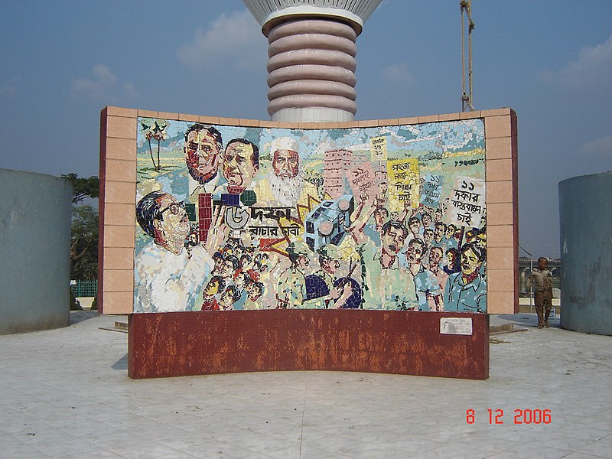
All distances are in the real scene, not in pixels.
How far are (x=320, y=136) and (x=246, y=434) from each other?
6.32m

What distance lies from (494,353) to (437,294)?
367 cm

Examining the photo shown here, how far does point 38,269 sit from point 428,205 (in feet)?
37.9

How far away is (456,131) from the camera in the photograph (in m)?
11.6

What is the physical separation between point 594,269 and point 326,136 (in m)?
9.16

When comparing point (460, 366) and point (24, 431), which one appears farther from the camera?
point (460, 366)

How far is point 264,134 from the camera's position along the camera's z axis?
40.1 ft

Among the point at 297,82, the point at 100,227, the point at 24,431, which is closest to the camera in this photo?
the point at 24,431

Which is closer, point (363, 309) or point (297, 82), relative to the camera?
point (363, 309)

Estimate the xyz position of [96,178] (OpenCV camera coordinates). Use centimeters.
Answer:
(-1300, -315, 3972)

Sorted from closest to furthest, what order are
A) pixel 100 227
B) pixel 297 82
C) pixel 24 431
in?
1. pixel 24 431
2. pixel 100 227
3. pixel 297 82

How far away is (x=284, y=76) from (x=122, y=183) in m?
5.75

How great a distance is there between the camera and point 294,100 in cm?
1523

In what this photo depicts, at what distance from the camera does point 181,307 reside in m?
11.5

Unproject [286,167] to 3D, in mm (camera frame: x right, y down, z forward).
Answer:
(-372, -1175, 12234)

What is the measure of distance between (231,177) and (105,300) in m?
3.15

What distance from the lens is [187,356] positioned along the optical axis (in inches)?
451

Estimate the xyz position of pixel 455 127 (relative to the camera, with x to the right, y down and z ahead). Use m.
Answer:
(2.70, -1.85, 11.60)

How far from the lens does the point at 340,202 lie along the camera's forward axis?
12148 millimetres

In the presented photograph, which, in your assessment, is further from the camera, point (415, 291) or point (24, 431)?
point (415, 291)

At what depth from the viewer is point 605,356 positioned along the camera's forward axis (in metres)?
13.8

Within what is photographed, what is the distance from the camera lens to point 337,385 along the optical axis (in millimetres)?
10742

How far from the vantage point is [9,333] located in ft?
56.6
